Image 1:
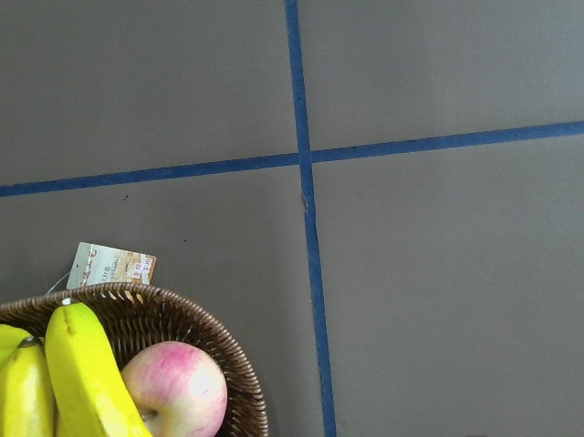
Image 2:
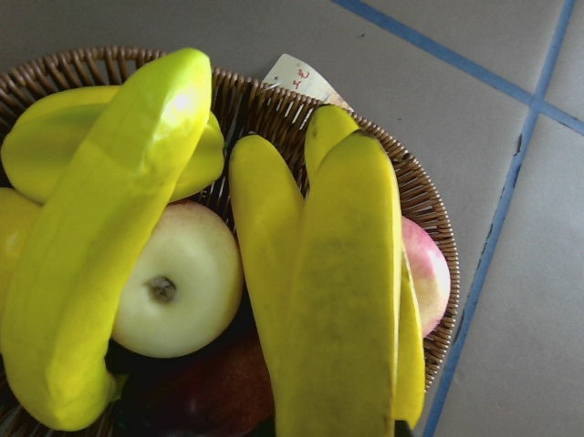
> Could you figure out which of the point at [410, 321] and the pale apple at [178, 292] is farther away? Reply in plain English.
I'd go with the pale apple at [178, 292].
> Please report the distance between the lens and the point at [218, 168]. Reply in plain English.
That's 0.218 m.
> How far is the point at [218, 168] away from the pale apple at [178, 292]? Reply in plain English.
About 0.066 m apart.
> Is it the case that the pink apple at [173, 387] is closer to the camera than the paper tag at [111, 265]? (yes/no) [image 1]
yes
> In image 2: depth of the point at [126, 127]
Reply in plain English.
About 0.162 m.
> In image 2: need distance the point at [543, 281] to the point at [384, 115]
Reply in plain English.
About 0.197 m apart.
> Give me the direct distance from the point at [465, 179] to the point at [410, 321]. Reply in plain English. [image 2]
I get 0.203 m.
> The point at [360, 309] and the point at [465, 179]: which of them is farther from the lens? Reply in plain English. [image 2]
The point at [465, 179], I'd say.
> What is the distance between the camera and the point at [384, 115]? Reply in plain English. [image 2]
It's roughly 0.306 m from the lens.
